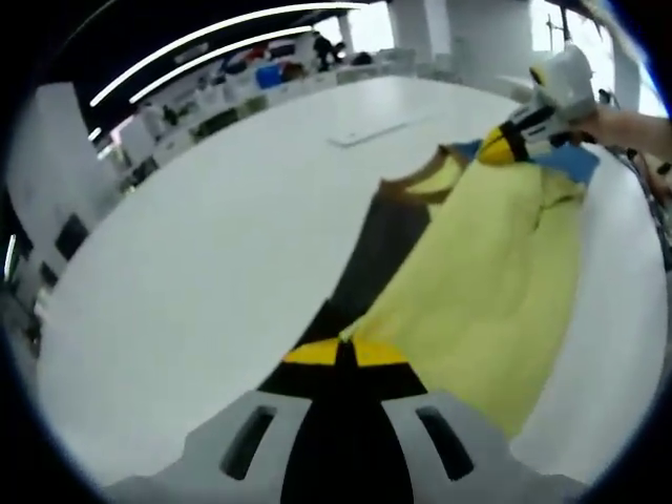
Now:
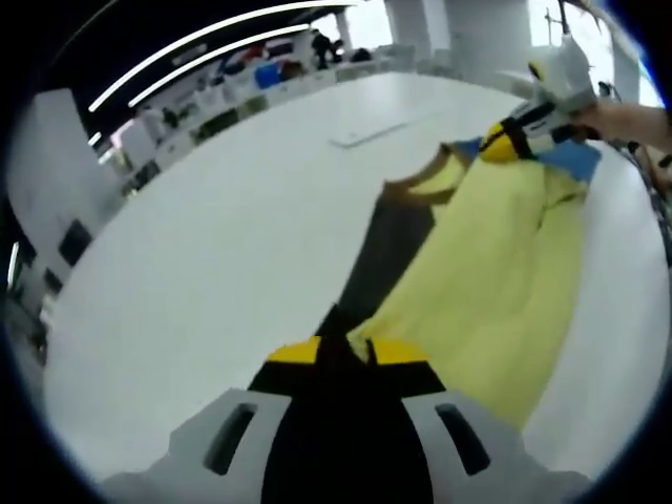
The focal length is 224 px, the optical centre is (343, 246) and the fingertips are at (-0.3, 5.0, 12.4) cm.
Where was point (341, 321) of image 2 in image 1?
[333, 318]
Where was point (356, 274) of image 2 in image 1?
[350, 270]
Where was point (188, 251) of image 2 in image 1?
[183, 245]
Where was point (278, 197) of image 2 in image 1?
[272, 195]
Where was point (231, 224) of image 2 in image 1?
[225, 219]
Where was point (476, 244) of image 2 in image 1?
[470, 242]
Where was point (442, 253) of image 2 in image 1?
[435, 250]
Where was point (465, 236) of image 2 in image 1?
[459, 235]
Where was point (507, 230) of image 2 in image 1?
[504, 231]
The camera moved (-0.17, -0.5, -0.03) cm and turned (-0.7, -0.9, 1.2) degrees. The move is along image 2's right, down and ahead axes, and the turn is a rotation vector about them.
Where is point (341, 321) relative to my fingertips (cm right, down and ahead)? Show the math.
Match in image 1: (333, 318)
Lens distortion: small
With the camera's turn undone = (333, 318) rotated by (0.7, 0.9, -1.2) degrees = (338, 315)
Disparity in y = 315 - 321 = -6 px, too small to triangulate
Depth by eye ~ 13.5 cm
Right of the camera ~ -0.1 cm
Down from the camera ~ 4.8 cm
From the fingertips = (right, down, depth) - fingertips = (-0.1, 4.8, 13.5) - (-0.3, 5.0, 12.4) = (0.2, -0.2, 1.1) cm
Between the fingers? maybe
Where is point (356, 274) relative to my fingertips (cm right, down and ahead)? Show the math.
Match in image 1: (350, 270)
Lens distortion: small
With the camera's turn undone = (350, 270) rotated by (0.7, 0.9, -1.2) degrees = (354, 267)
Disparity in y = 267 - 274 = -7 px, too small to triangulate
Depth by eye ~ 15.8 cm
Right of the camera = (x - centre x) * depth / focal length = (356 - 343) * 15.8 / 224 = 0.9 cm
Down from the camera = (y - centre y) * depth / focal length = (274 - 246) * 15.8 / 224 = 2.0 cm
From the fingertips = (right, down, depth) - fingertips = (0.9, 2.0, 15.8) - (-0.3, 5.0, 12.4) = (1.2, -3.0, 3.4) cm
Between the fingers? no
